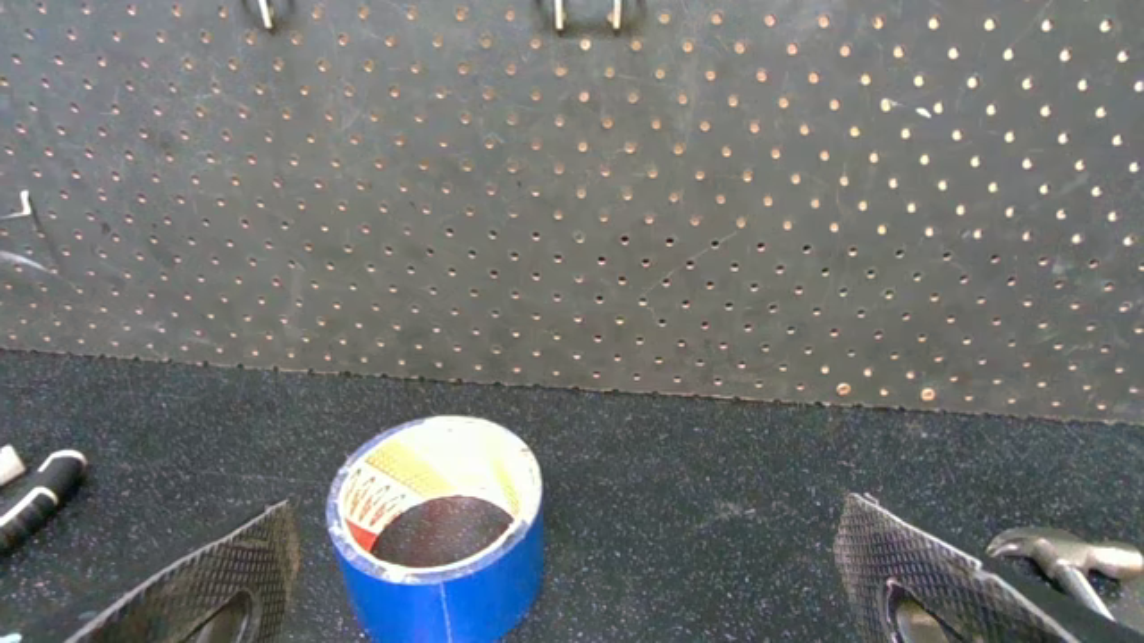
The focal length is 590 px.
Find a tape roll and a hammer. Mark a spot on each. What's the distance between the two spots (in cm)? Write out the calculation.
Tape roll: at (435, 515), depth ≈ 29.5 cm
Hammer: at (1062, 554), depth ≈ 25.8 cm
Offset in the image plane ≈ 28.7 cm
Depth offset = 29.5 − 25.8 = 3.7 cm
Straight-line distance = √(offset in the image plane² + depth offset²) = √(28.7² + 3.7²) = 28.9 cm
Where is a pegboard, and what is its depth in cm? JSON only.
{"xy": [773, 199], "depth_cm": 31.8}
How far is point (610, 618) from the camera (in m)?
0.246
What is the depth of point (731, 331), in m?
0.356
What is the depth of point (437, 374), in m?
0.394
